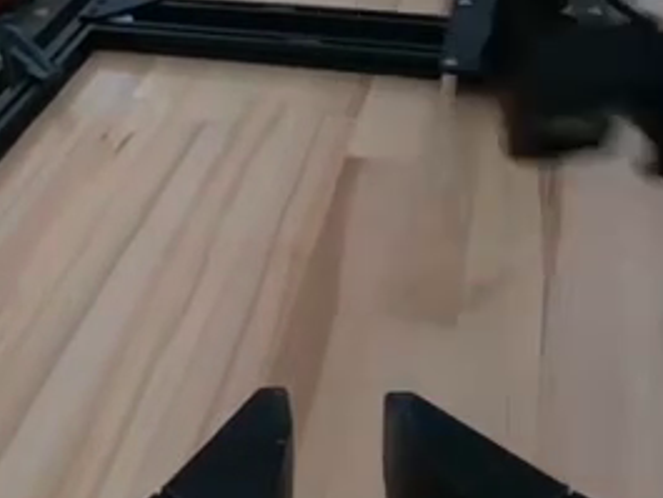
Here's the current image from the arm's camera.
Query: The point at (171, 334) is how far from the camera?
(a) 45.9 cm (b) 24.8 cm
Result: a
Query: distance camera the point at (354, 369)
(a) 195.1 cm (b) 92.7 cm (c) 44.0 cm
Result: c
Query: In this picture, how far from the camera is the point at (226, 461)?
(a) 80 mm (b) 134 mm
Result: a
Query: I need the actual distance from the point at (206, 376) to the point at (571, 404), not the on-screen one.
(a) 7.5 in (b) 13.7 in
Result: a
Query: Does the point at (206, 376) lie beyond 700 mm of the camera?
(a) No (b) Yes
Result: a
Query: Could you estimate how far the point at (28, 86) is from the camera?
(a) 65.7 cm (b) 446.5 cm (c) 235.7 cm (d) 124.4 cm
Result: a
